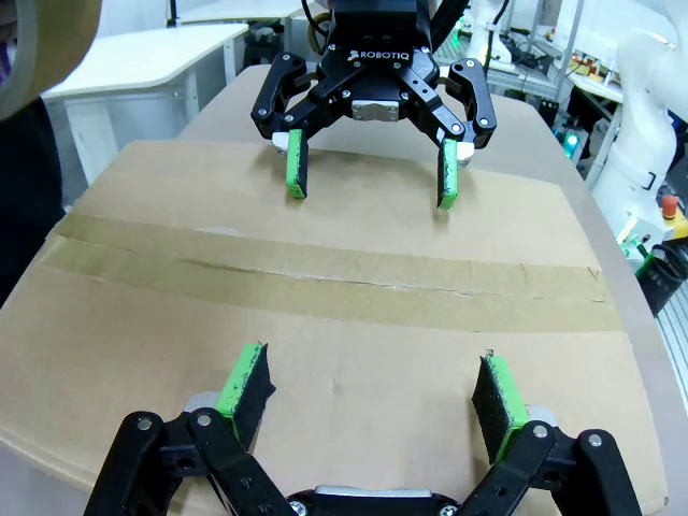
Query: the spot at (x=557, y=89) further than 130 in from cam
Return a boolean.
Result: false
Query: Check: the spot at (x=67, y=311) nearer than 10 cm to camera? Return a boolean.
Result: false
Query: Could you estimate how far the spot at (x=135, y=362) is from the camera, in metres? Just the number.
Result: 0.148
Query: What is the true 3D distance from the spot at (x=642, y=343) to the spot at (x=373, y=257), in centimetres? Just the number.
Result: 29.5
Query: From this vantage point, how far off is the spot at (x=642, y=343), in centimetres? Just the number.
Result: 29.1
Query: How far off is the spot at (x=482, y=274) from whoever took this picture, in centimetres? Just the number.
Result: 19.7
